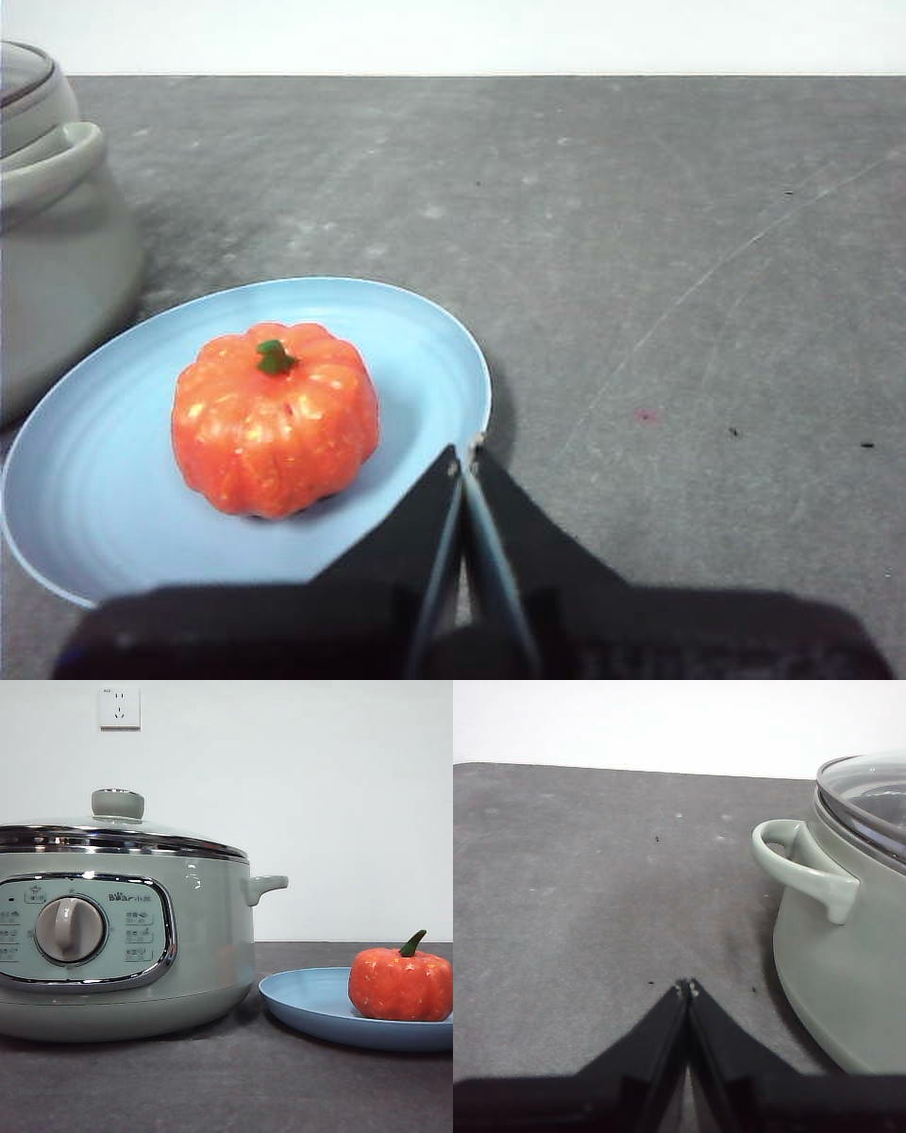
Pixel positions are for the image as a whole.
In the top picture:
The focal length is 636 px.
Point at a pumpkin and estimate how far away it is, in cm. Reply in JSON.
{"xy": [276, 420], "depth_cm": 22.6}
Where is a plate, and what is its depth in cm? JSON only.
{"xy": [99, 483], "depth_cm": 27.3}
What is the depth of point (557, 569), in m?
0.082
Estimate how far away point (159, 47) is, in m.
0.802
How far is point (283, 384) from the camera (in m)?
0.237
